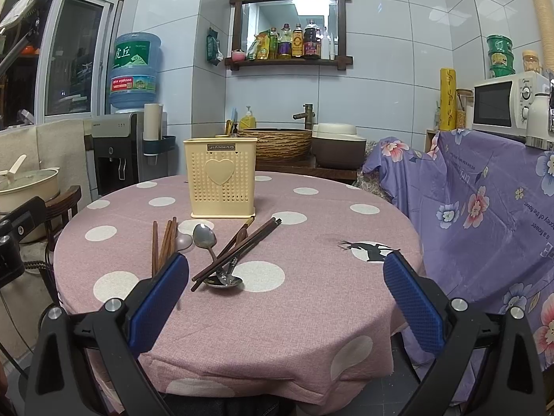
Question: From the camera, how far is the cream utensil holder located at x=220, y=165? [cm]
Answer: The camera is 44.6cm from the cream utensil holder located at x=220, y=165.

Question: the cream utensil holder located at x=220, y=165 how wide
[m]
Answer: Probably around 0.131m.

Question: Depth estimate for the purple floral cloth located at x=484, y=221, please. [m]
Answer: Looks like 0.587m.

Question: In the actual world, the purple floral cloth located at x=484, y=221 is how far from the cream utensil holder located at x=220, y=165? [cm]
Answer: Straight line: 80.5cm.

